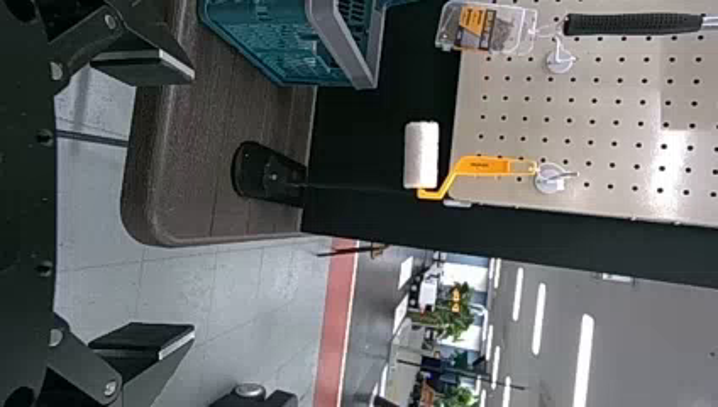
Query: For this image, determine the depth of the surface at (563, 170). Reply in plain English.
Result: The distance from the camera to the surface at (563, 170) comes out to 50.4 centimeters.
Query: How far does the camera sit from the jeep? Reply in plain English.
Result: I can't see the jeep here.
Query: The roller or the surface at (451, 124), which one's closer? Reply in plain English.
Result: Between the surface at (451, 124) and the roller, the one closer to the camera is the roller.
